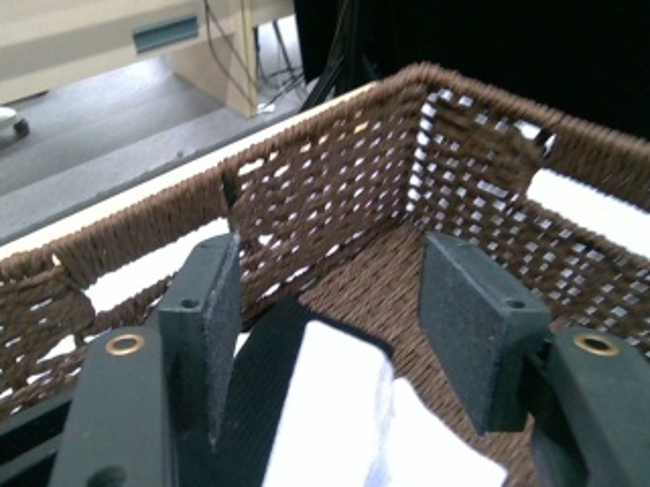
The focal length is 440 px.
how about the surface at <301, 45>, is it farther than 40 in from the camera
(Y/N) -> Y
The surface at <512, 348> or the pale lilac cloth at <342, 427>: which one is nearer the camera? -> The surface at <512, 348>
The surface at <311, 171> is less than 13 in from camera, true? (Y/N) -> Y
